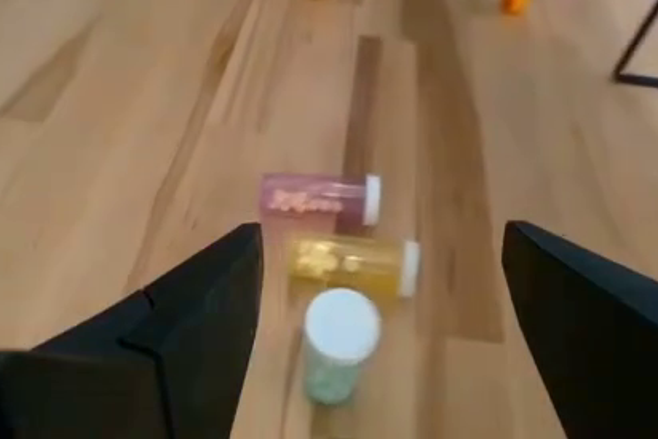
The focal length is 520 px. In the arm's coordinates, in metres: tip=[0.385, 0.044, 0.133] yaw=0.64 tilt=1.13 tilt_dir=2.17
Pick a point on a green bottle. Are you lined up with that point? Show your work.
Green bottle: pixel (336, 342)
Where the gripper would land if lowered vertically: (335, 437)
Offset right in the picture ~ -0.005 m
Offset up in the picture ~ 0.013 m
Picture right, in the arm's axes = (cos(yaw), sin(yaw)) = (cos(0.64), sin(0.64)) = (0.802, 0.597)
Picture up, in the arm's axes = (-sin(yaw), cos(yaw)) = (-0.597, 0.802)
Move = offset right * picture right + offset up * picture up = -0.005 * (0.802, 0.597) + 0.013 * (-0.597, 0.802) = (-0.012, 0.007) m
New position = tip + move = (0.385, 0.044) + (-0.012, 0.007) = (0.373, 0.051) m
Distance to move = sqrt((-0.012)**2 + 0.007**2) = 0.014 m
Lined up (within 0.02 m)? 0.014 < 0.02, so yes
